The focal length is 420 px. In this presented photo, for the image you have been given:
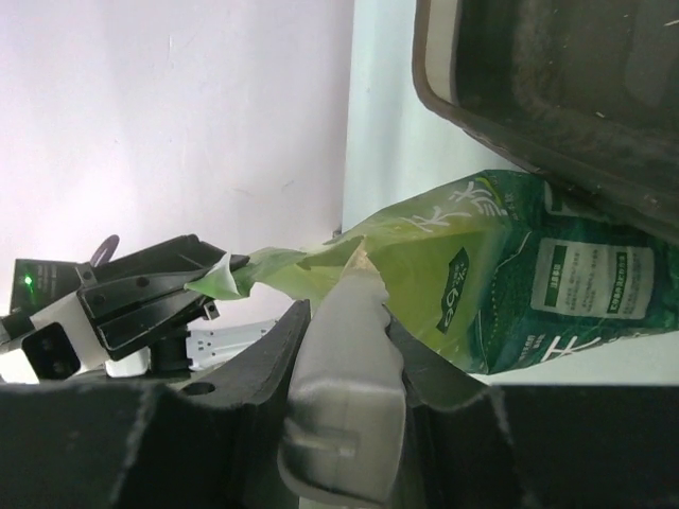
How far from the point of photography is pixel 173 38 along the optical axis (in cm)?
73.6

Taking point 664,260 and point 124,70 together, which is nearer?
point 664,260

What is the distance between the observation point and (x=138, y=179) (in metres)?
0.828

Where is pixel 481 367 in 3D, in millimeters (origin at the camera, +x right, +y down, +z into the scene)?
(92, 74, 279)

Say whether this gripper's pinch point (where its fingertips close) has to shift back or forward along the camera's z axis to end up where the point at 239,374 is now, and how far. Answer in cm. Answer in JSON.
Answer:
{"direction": "back", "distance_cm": 6.9}

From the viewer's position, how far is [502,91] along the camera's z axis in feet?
1.242

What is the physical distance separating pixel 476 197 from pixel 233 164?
725 millimetres

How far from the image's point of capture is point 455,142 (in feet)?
1.625

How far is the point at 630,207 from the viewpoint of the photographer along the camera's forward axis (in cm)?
20.7

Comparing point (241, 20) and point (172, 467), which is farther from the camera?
point (241, 20)

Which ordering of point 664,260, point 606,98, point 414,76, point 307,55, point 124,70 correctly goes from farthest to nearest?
point 307,55 → point 124,70 → point 414,76 → point 606,98 → point 664,260

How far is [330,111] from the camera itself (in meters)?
0.877

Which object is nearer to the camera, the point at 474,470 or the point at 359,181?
the point at 474,470

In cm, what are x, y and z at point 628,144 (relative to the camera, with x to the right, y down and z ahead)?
(19.7, -7.8, 28.5)

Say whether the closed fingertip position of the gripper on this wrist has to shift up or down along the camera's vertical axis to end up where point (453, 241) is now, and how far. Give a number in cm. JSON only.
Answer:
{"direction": "up", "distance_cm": 2.5}

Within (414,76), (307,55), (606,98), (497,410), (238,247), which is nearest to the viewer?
(497,410)

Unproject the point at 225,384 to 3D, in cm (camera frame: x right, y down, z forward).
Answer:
(-2.1, 2.3, 7.4)

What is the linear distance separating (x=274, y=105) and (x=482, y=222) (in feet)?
2.338

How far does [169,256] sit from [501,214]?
0.258m

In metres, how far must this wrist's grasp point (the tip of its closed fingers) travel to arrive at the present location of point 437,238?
0.083

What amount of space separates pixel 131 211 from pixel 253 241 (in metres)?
0.263

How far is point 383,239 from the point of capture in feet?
0.631

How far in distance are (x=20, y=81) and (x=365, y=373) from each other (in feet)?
2.922

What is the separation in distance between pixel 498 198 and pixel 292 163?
2.354ft

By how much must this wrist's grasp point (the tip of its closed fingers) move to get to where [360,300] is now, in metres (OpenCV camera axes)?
(0.006, -0.004, -0.023)

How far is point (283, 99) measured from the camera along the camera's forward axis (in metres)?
0.840

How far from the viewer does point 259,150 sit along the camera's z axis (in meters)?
0.873
